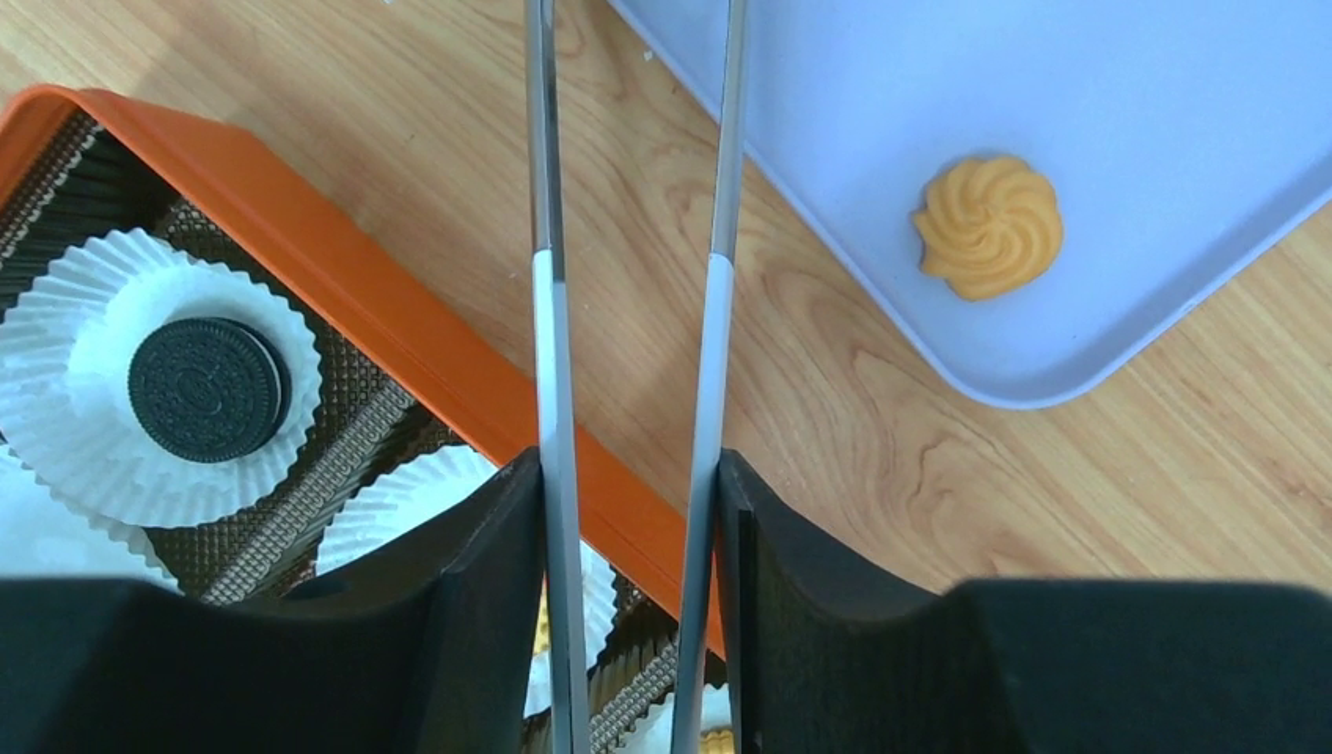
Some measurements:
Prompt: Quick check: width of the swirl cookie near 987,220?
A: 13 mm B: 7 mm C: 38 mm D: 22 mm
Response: C

